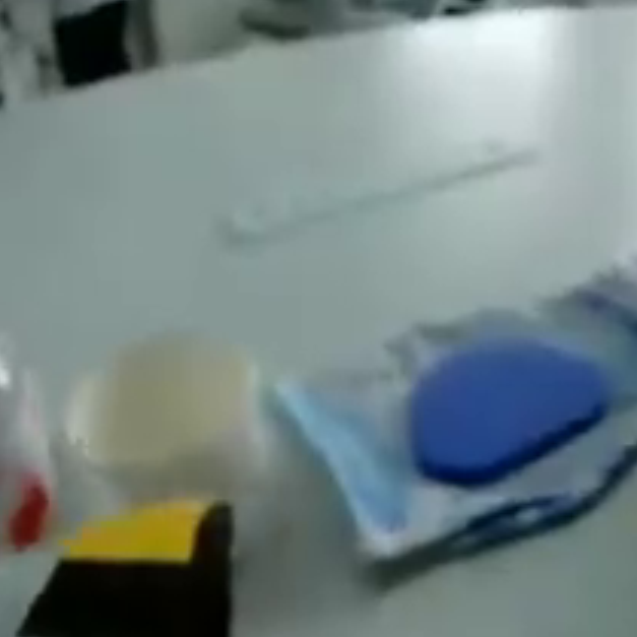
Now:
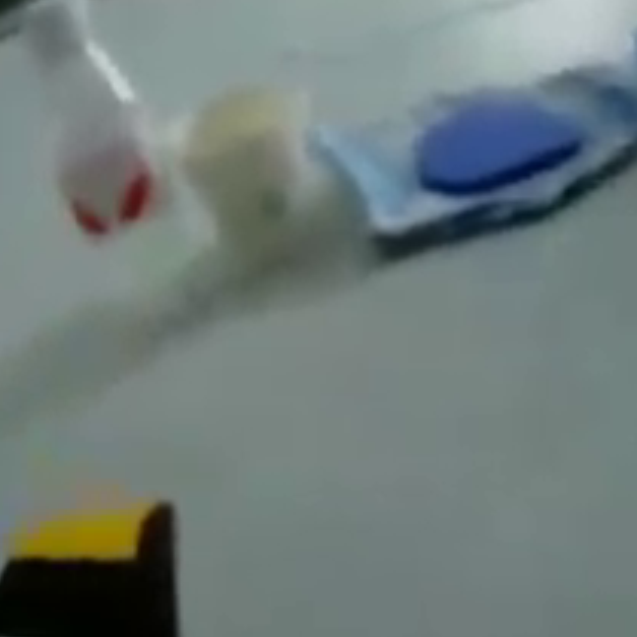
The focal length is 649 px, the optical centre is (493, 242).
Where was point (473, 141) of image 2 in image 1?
[479, 405]
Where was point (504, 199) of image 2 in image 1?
[528, 496]
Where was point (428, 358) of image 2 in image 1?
out of view
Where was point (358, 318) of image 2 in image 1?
out of view
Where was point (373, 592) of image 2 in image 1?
out of view
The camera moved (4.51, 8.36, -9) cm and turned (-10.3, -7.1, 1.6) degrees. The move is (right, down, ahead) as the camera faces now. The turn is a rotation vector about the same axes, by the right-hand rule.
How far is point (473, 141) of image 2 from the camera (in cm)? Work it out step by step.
Match in image 1: (479, 405)
Lens distortion: small
Corrected for the turn = (479, 405) rotated by (10.3, 7.1, -1.6) degrees = (562, 285)
Disparity in y = 285 - 141 = 144 px
Pixels from centre = 285 - 242 = 43 px
Depth = (focal length × move down - pixels from centre × move ahead) / disparity = (649 × 8.36 - 43 × (-9)) / 144 = (5425.64 - (-387)) / 144 = 5812.64 / 144 = 40.4 cm
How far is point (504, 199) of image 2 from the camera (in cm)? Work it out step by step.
Match in image 1: (528, 496)
Lens distortion: too large to triangulate
Estimated depth ≈ 36.9 cm
